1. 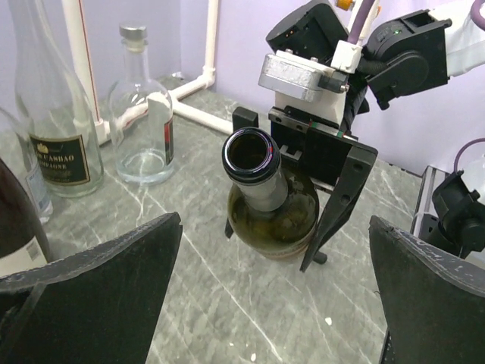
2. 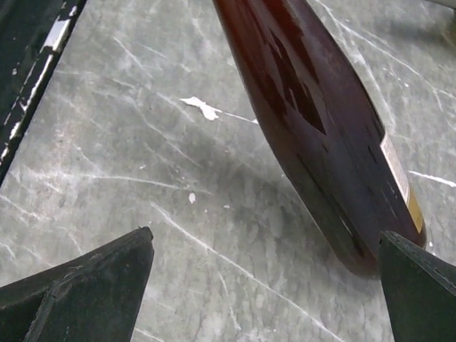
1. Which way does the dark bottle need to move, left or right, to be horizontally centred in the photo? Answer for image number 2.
left
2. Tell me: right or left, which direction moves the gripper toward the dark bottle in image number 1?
left
